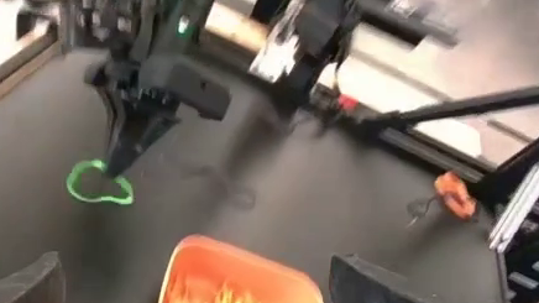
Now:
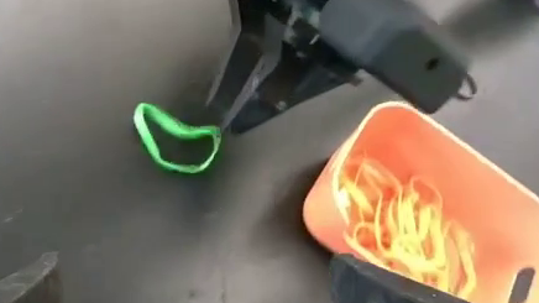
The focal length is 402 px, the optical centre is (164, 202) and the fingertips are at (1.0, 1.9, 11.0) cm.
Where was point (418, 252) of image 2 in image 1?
out of view
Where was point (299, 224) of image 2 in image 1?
out of view
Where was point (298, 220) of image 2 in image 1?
out of view
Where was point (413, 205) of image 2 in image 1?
[229, 302]
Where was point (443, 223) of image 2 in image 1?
out of view
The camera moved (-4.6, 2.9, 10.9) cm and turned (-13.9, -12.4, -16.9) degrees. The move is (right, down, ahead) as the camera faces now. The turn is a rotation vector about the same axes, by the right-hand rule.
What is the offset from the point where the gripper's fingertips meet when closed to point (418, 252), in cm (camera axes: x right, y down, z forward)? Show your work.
In image 1: out of view, so can't triangulate
Estimated depth ≈ 26.9 cm
Right of the camera ≈ 17.2 cm
Down from the camera ≈ 3.4 cm
From the fingertips = (right, down, depth) - fingertips = (17.2, 3.4, 26.9) - (1.0, 1.9, 11.0) = (16.2, 1.5, 15.9) cm
Is that point where the fingertips would close? no
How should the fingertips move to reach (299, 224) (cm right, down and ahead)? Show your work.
In image 1: out of view, so can't triangulate
Estimated depth ≈ 28.5 cm
Right of the camera = (x - centre x) · depth / focal length = (299 - 164) · 28.5 / 402 = 9.6 cm
Down from the camera = (y - centre y) · depth / focal length = (224 - 202) · 28.5 / 402 = 1.6 cm
From the fingertips = (right, down, depth) - fingertips = (9.6, 1.6, 28.5) - (1.0, 1.9, 11.0) = (8.6, -0.3, 17.5) cm
Is that point where the fingertips would close? no
